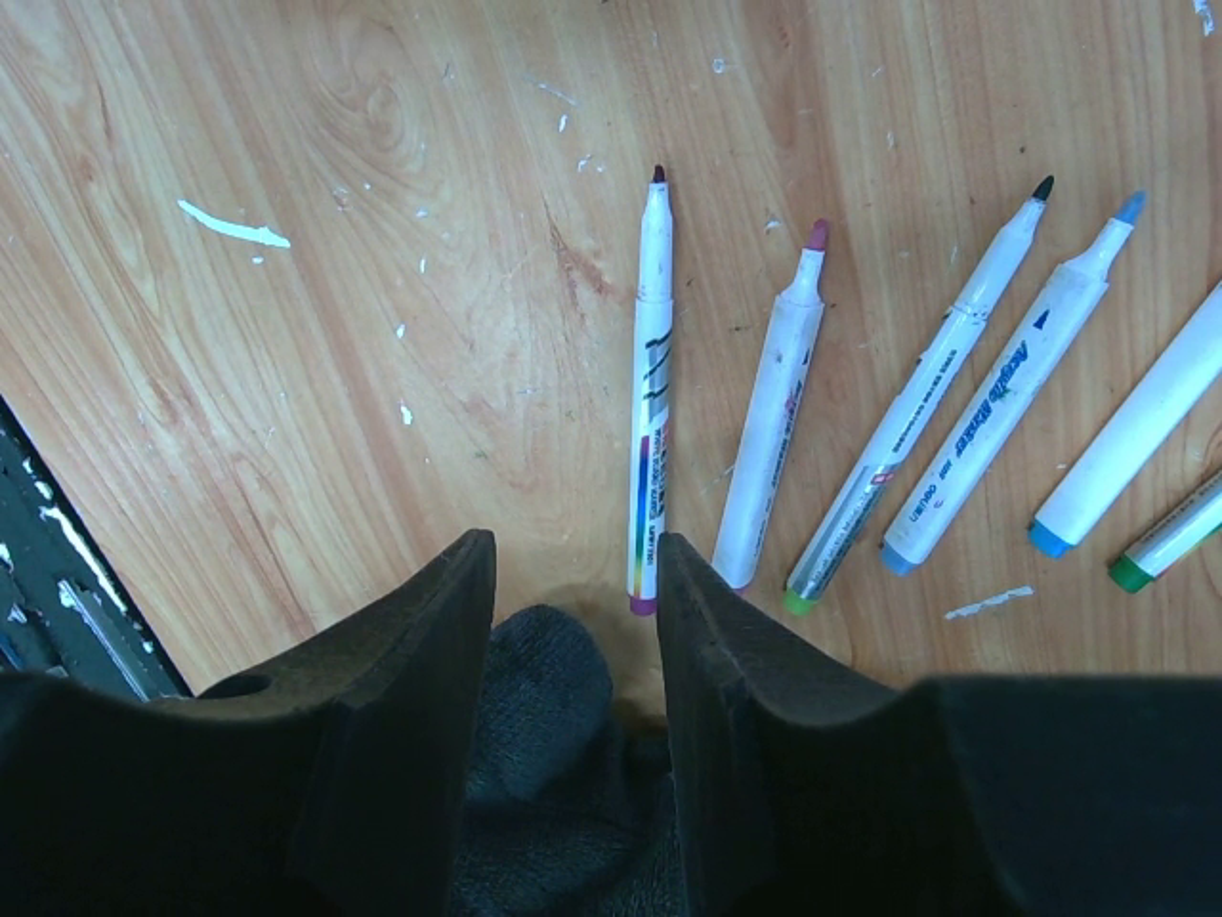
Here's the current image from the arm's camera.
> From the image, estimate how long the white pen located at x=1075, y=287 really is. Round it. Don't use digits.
eleven centimetres
